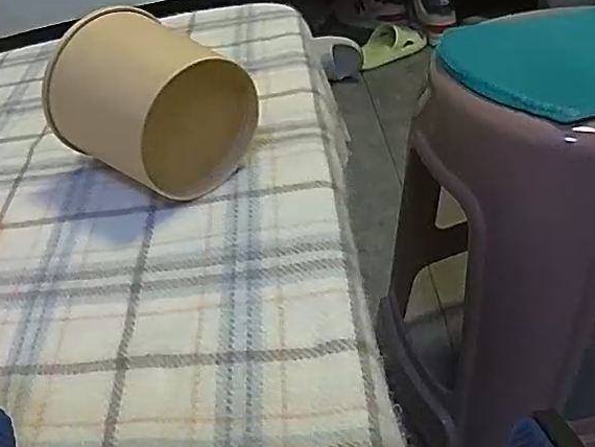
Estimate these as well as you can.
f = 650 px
Q: distance between the purple stool at (556, 194) and the beige cup at (145, 100) in inches? 12.0 inches.
Depth of the beige cup from the viewer in inches? 11.1 inches.
need width of the beige cup
In inches, please. 2.9 inches.
Distance of the purple stool from the lens in inches? 17.0 inches.
